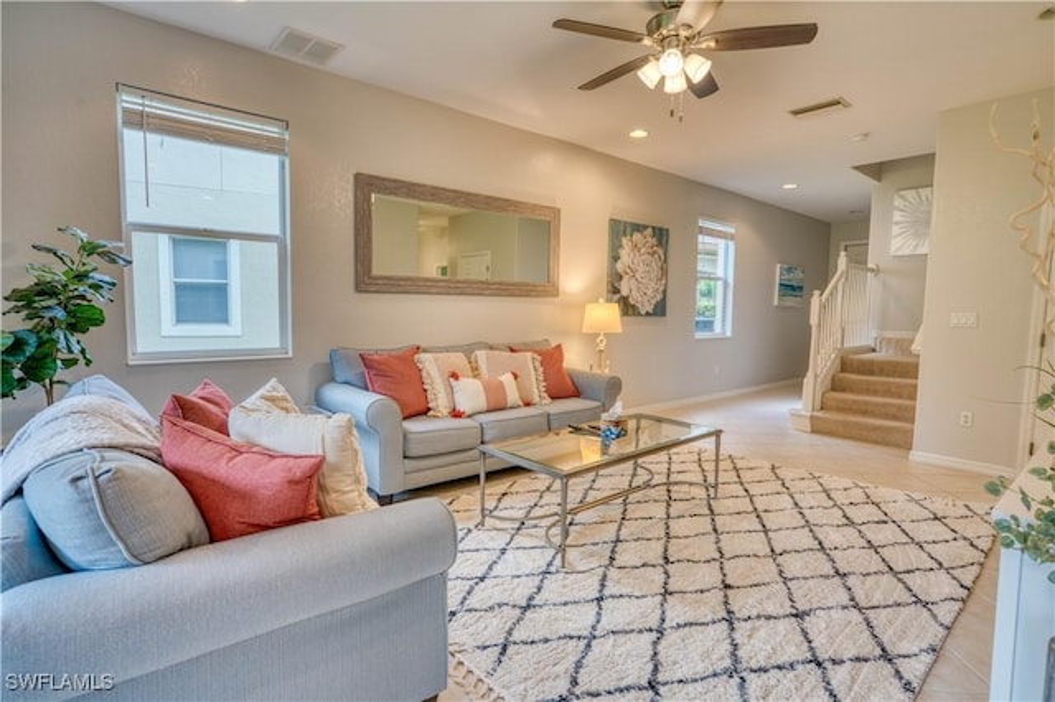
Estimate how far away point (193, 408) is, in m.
1.680
